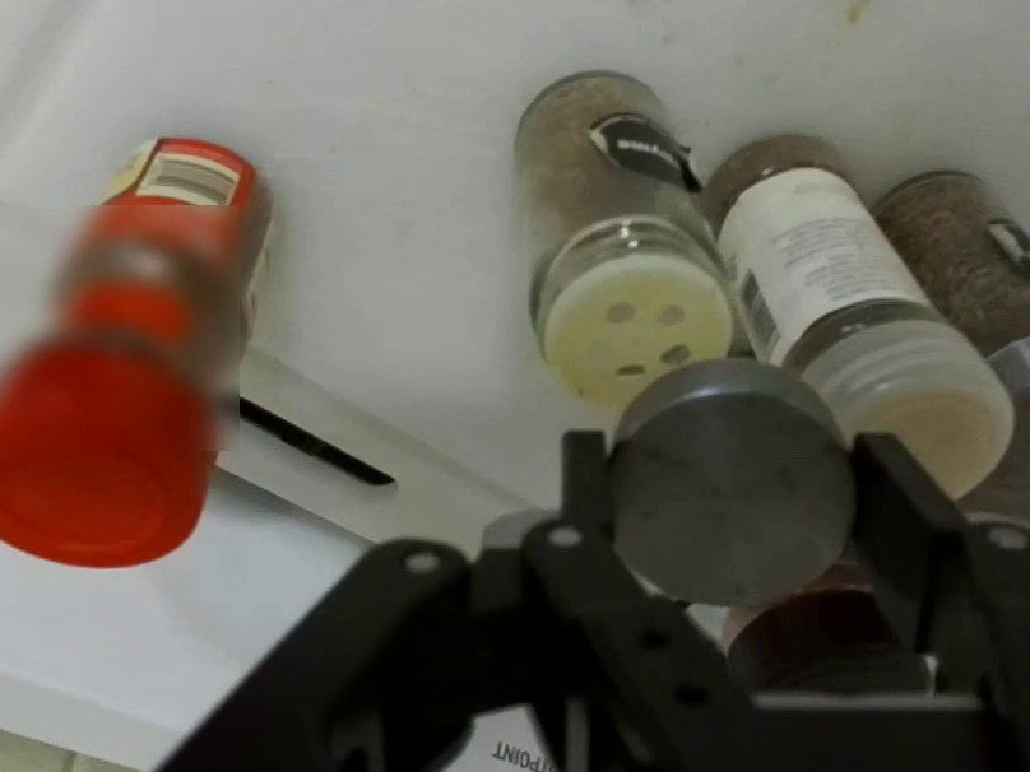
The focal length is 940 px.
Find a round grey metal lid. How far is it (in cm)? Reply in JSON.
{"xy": [732, 475], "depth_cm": 15.7}
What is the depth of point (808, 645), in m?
0.231
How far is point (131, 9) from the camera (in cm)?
22.5
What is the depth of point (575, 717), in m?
0.106
